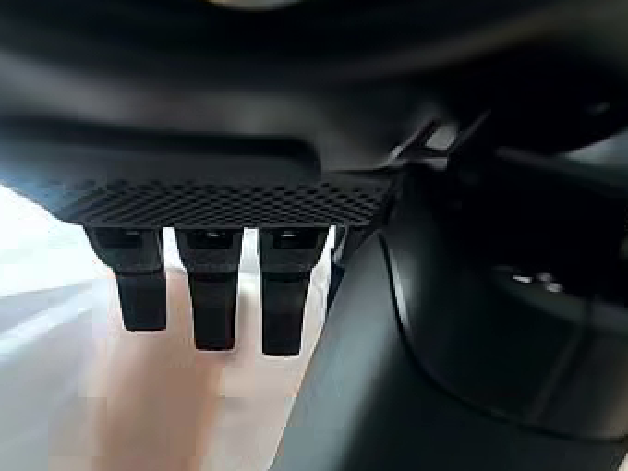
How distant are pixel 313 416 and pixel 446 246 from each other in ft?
0.107

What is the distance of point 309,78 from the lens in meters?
0.060

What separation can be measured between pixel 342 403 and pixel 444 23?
0.150 ft

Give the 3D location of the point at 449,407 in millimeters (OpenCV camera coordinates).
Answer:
(16, 20, 66)

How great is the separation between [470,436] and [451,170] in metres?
0.031

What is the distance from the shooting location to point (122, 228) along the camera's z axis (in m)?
0.094

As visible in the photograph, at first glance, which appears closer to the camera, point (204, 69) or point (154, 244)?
point (204, 69)

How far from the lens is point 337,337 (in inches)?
3.07

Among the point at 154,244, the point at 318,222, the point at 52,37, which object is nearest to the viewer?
the point at 52,37

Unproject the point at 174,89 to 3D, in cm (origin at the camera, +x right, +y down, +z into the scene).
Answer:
(-1.5, -1.6, 6.3)

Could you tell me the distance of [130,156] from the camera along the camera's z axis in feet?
0.223

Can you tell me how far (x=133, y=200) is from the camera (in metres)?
0.079

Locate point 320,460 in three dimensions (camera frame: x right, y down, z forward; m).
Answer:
(0.001, 0.032, 0.076)

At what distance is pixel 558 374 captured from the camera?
0.062 metres

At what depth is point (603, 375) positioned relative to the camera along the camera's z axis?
0.064 m

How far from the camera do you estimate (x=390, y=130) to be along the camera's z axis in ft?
0.205

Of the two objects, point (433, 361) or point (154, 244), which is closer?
point (433, 361)

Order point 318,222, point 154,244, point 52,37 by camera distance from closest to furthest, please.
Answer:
point 52,37 < point 318,222 < point 154,244

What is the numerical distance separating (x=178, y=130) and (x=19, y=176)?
0.086ft

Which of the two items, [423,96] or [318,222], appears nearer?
[423,96]

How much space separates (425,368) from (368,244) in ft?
0.057

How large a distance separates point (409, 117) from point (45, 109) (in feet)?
0.131

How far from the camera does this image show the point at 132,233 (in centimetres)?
10.3
